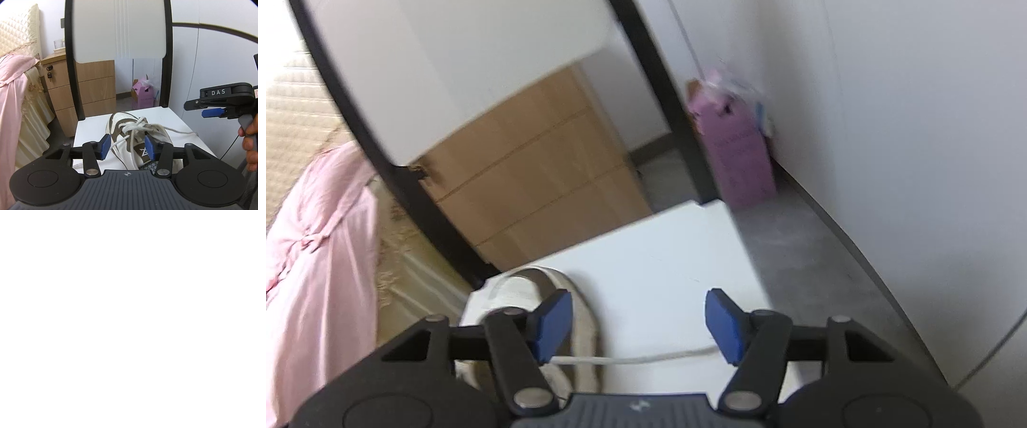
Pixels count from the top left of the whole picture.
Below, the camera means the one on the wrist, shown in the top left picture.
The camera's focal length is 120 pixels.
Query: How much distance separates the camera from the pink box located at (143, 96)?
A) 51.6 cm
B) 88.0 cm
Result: B
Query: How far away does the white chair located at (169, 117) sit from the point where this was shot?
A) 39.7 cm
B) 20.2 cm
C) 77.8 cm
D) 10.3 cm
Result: A
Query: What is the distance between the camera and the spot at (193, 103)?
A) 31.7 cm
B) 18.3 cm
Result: B
